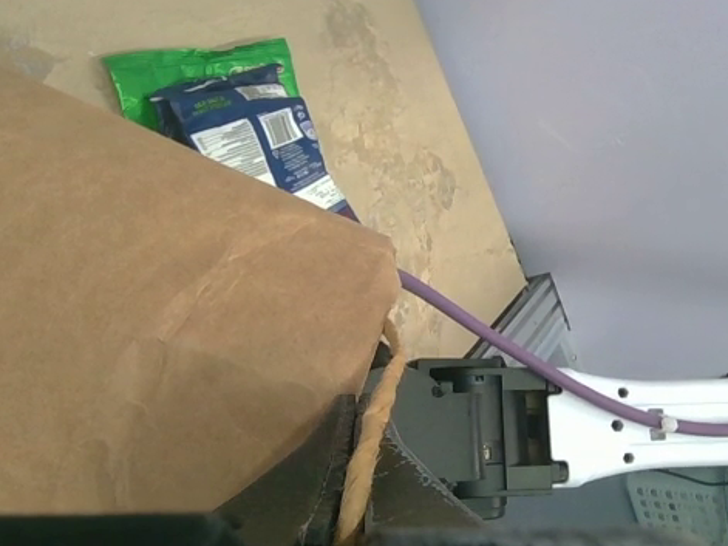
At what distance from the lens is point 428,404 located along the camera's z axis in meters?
0.237

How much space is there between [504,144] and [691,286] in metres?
0.318

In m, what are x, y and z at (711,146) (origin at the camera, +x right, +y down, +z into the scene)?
(0.410, -0.150, 0.693)

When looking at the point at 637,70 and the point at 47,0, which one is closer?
the point at 47,0

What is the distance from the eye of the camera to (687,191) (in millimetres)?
731

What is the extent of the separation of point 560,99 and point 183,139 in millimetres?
512

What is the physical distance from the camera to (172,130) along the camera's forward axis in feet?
1.565

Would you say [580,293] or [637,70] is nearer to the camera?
[637,70]

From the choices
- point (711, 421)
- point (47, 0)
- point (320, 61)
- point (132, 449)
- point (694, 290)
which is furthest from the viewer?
point (694, 290)

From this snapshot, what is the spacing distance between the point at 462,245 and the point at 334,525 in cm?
71.7

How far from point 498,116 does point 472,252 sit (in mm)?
200

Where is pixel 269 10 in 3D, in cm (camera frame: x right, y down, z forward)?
(-9.2, -25.8, 60.7)

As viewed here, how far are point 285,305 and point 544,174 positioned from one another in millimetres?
722

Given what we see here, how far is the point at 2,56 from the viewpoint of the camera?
42.7 centimetres

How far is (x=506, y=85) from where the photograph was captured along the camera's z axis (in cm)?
81.1

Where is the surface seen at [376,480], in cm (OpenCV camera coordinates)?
(0.2, 3.1, 8.8)

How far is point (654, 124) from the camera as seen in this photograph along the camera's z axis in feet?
2.366

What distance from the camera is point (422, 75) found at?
2.542 ft

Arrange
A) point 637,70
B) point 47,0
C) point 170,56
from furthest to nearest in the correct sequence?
point 637,70 > point 170,56 > point 47,0

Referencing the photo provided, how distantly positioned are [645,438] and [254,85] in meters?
0.423

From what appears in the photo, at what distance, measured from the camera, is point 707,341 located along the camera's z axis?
2.616 ft

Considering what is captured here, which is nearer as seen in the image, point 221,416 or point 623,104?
point 221,416

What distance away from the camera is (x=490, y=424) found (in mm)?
307
